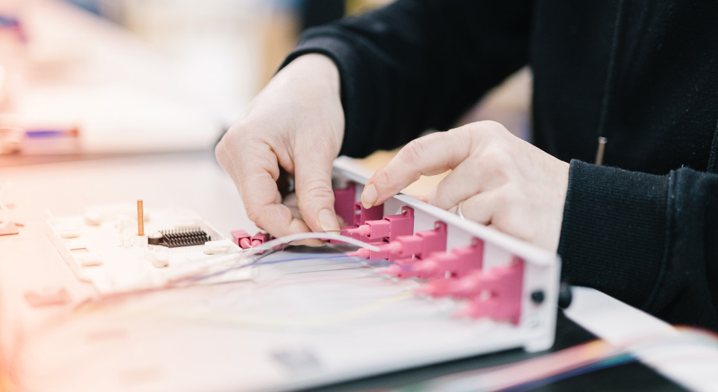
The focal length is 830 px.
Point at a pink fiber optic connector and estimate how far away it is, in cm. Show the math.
Location: (409, 247)
Edge pixels: (349, 255), (446, 236)
Span in pixels = √((446 - 349)² + (255 - 236)²) = 99 px
Actual span ≈ 4.8 cm
Distance = focal length × actual span / span in pixels = 830 × 4.8 / 99 = 40.2 cm
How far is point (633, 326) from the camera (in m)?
0.39
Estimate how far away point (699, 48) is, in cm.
50.7
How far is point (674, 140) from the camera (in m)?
0.52
